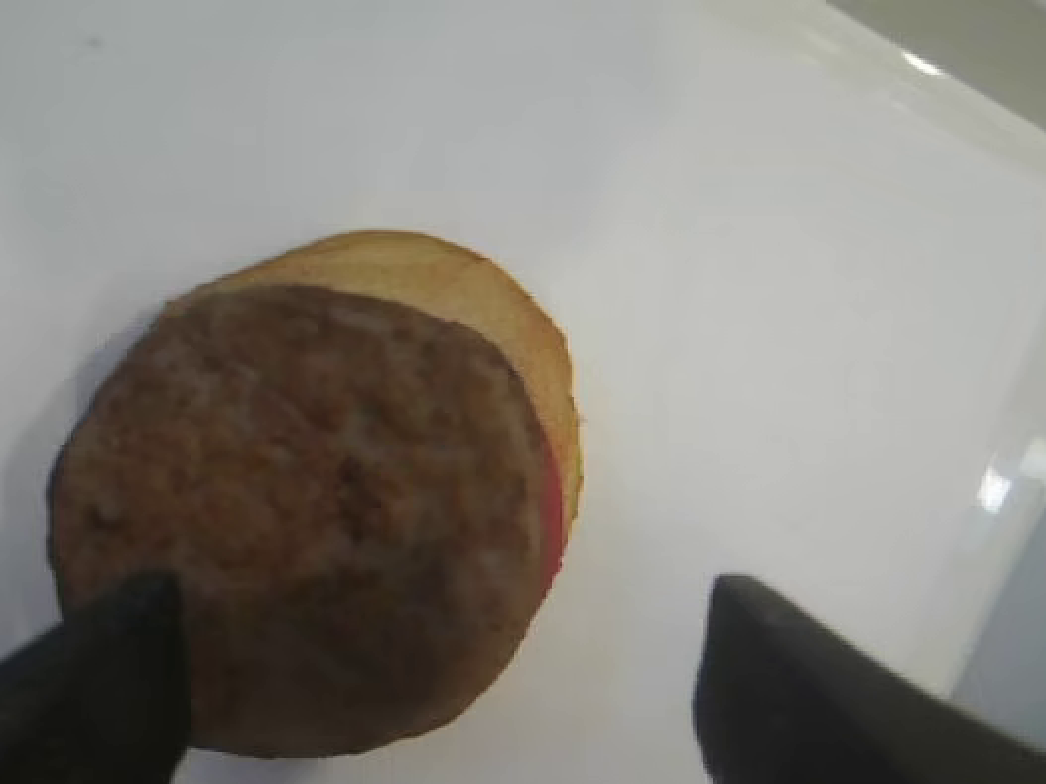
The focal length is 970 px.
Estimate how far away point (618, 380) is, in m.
0.216
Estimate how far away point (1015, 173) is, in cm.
22.4
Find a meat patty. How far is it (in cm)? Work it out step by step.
Pixel: (306, 517)
Opposite edges: (48, 521), (552, 521)
Apparent size = 552 - 48 = 504 px
Actual size ≈ 8.9 cm
Depth = focal length * actual size / apparent size = 970 * 8.9 / 504 = 17.1 cm
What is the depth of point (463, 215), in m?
0.210
